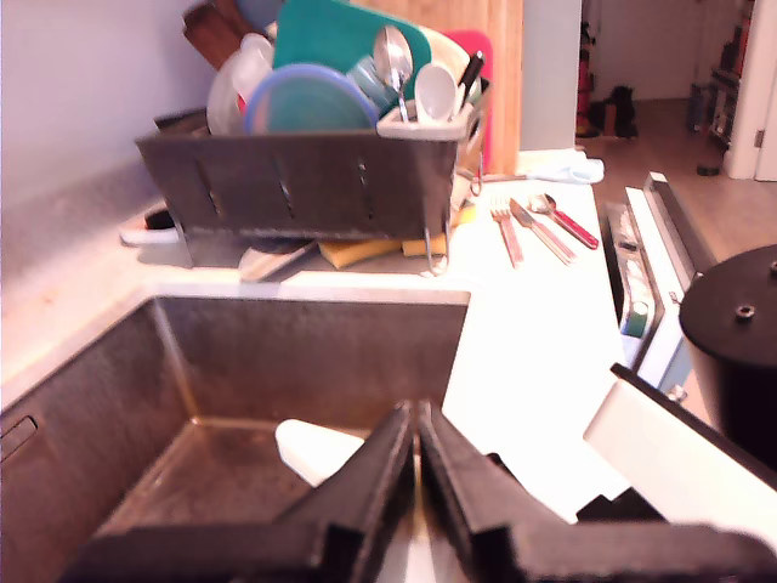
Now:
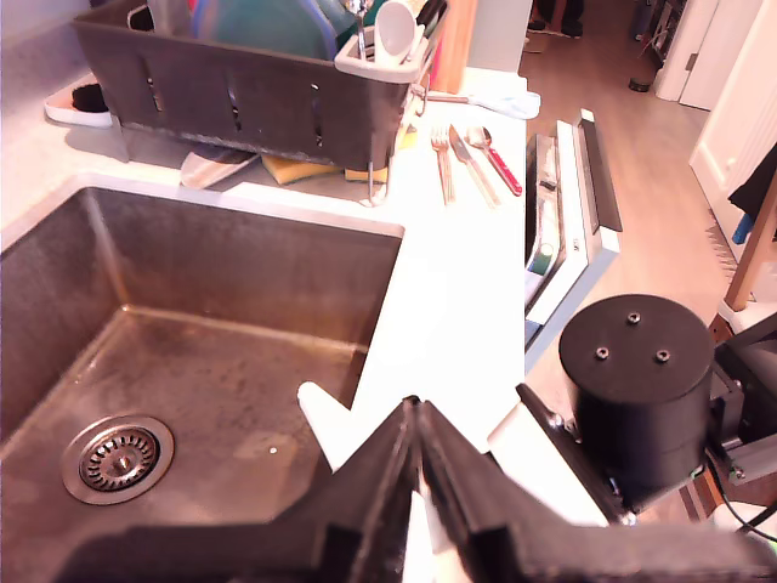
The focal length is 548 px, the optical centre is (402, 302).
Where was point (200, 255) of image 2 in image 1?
[264, 353]
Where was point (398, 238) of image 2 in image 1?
[464, 305]
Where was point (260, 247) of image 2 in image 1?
[322, 335]
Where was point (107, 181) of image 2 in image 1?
[172, 288]
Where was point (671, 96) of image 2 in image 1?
[745, 174]
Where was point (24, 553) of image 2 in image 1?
out of view
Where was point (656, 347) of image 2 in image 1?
moved
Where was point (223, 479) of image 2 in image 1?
out of view
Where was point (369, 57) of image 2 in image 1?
[412, 120]
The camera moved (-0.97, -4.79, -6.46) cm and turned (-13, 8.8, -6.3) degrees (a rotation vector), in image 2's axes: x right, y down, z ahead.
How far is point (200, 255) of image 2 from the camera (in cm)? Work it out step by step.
Same point in image 1: (264, 353)
Lens distortion: small
Without the rotation = (264, 353) rotated by (13, -8.8, 6.3) degrees = (170, 206)
Shift in y = 206 - 255 = -49 px
Pixels from centre = 206 - 302 = -96 px
Depth = (focal length × move down - pixels from centre × move ahead) / shift = (548 × (-4.79) - (-96) × (-6.46)) / (-49) = (-2624.92 - 620.16) / (-49) = -3245.08 / (-49) = 66.2 cm
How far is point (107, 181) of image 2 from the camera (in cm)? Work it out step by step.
Same point in image 1: (172, 288)
Lens distortion: small
Without the rotation = (172, 288) rotated by (13, -8.8, 6.3) degrees = (64, 120)
Shift in y = 120 - 181 = -61 px
Pixels from centre = 120 - 302 = -182 px
Depth = (focal length × move down - pixels from centre × move ahead) / shift = (548 × (-4.79) - (-182) × (-6.46)) / (-61) = (-2624.92 - 1175.72) / (-61) = -3800.64 / (-61) = 62.3 cm
